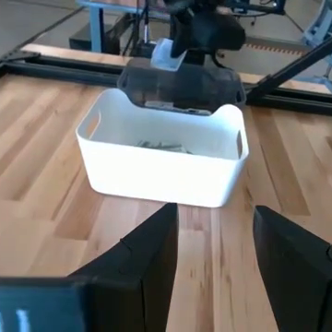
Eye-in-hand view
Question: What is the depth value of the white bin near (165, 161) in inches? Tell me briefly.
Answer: Close to 12.6 inches.

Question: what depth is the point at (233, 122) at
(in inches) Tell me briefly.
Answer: Around 16.0 inches.

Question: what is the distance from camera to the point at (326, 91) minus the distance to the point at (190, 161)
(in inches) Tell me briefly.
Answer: by 13.3 inches

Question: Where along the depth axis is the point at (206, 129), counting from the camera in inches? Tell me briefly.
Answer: The point at (206, 129) sits about 17.2 inches away.

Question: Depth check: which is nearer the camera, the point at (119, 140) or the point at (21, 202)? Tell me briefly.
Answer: The nearer one is the point at (21, 202).

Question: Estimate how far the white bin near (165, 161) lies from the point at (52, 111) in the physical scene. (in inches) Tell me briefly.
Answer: Roughly 11.5 inches.

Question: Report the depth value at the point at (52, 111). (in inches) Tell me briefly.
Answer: That's 20.6 inches.

